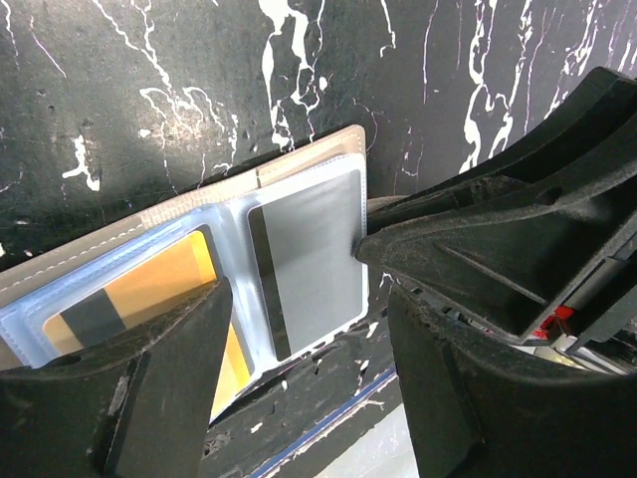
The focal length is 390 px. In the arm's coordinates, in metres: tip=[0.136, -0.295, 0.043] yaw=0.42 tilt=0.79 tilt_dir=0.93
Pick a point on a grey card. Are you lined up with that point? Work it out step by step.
Grey card: pixel (315, 259)
Spot straight below the gripper: (278, 271)
Error right in the picture ≈ 0.018 m
Error up in the picture ≈ -0.001 m
Picture right, in the arm's axes = (cos(yaw), sin(yaw)) = (cos(0.42), sin(0.42)) = (0.913, 0.408)
Picture up, in the arm's axes = (-sin(yaw), cos(yaw)) = (-0.408, 0.913)
Move = error right × picture right + error up × picture up = 0.018 × (0.913, 0.408) + (-0.001) × (-0.408, 0.913) = (0.017, 0.006) m
Goal = tip + move = (0.136, -0.295) + (0.017, 0.006) = (0.153, -0.289) m
Distance to move = √(0.017² + 0.006²) = 0.018 m
Lined up (within 0.02 m)? 0.018 < 0.02, so yes
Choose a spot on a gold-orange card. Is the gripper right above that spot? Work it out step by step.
Gold-orange card: pixel (164, 284)
Spot straight below the gripper: (278, 271)
Error right in the picture ≈ -0.045 m
Error up in the picture ≈ 0.014 m (measured in the arm's xy plane; from this camera angle, the point appears below the landing spot)
Picture right, in the arm's axes = (cos(yaw), sin(yaw)) = (cos(0.42), sin(0.42)) = (0.913, 0.408)
Picture up, in the arm's axes = (-sin(yaw), cos(yaw)) = (-0.408, 0.913)
Move = error right × picture right + error up × picture up = -0.045 × (0.913, 0.408) + 0.014 × (-0.408, 0.913) = (-0.047, -0.006) m
Goal = tip + move = (0.136, -0.295) + (-0.047, -0.006) = (0.089, -0.301) m
Distance to move = √((-0.047)² + (-0.006)²) = 0.047 m
Lined up (within 0.02 m)? 0.047 ≥ 0.02, so no
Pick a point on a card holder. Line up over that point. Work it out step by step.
Card holder: pixel (299, 164)
Spot straight below the gripper: (278, 271)
Error right in the picture ≈ 0.017 m
Error up in the picture ≈ 0.040 m
Picture right, in the arm's axes = (cos(yaw), sin(yaw)) = (cos(0.42), sin(0.42)) = (0.913, 0.408)
Picture up, in the arm's axes = (-sin(yaw), cos(yaw)) = (-0.408, 0.913)
Move = error right × picture right + error up × picture up = 0.017 × (0.913, 0.408) + 0.040 × (-0.408, 0.913) = (-0.001, 0.043) m
Goal = tip + move = (0.136, -0.295) + (-0.001, 0.043) = (0.135, -0.252) m
Distance to move = √((-0.001)² + 0.043²) = 0.043 m
Lined up already (within 0.02 m)? 0.043 ≥ 0.02, so no
